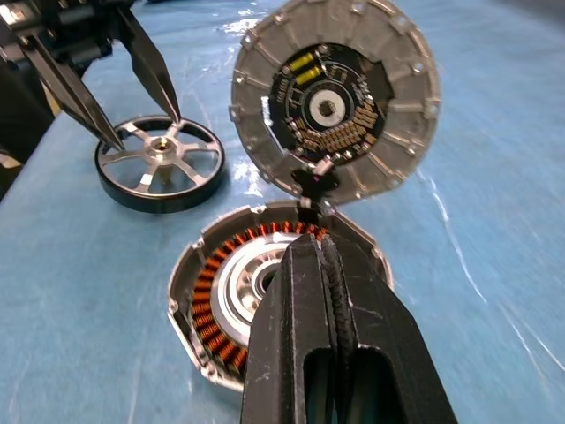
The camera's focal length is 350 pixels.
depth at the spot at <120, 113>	34 cm
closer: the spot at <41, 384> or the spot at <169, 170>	the spot at <41, 384>
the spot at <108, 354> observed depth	16 cm
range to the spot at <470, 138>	26 cm
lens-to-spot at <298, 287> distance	7 cm
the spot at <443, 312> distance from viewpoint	16 cm
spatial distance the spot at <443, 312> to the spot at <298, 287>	12 cm
